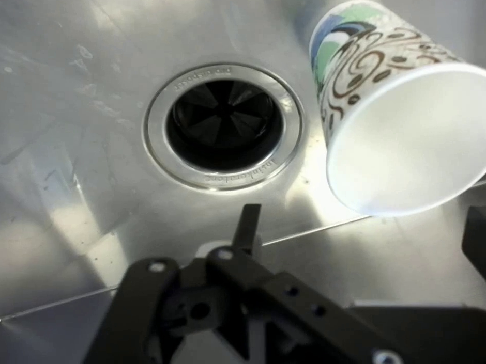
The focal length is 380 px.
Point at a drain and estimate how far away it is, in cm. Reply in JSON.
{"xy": [222, 129], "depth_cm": 32.1}
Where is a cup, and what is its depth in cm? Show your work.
Position in the image: (418, 109)
Endpoints: (340, 201), (436, 44)
Size in the image = √((436 - 340)² + (201 - 44)²) = 184 px
Real size ≈ 7.9 cm
Distance = focal length × real size / size in the image = 380 × 7.9 / 184 = 16.3 cm
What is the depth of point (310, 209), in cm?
37.2
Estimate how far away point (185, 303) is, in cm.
11.1
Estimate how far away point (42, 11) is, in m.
0.20
